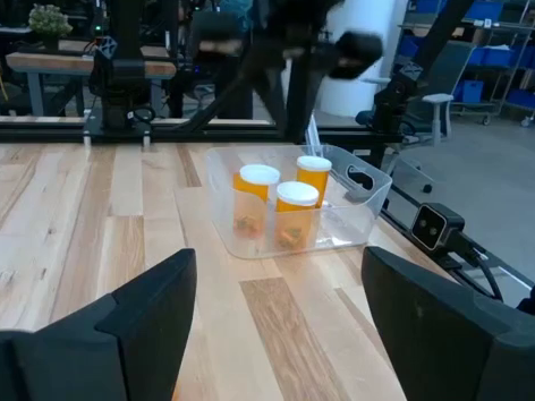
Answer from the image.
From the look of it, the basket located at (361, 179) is 483 millimeters from the camera.
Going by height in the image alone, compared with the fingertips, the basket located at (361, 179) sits higher.
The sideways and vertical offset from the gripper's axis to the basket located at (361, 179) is 135 millimeters to the right and 83 millimeters down.
